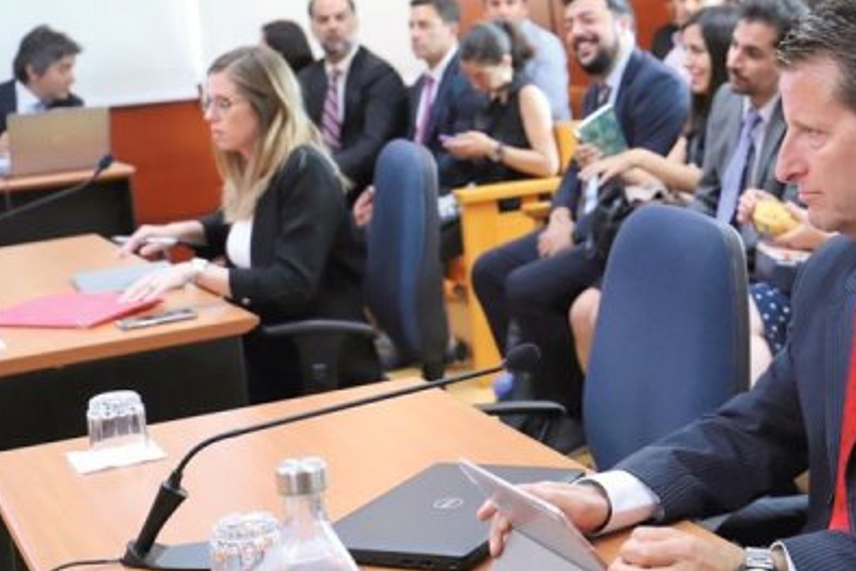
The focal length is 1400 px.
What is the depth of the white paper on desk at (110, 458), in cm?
210.4
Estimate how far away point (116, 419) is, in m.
2.137
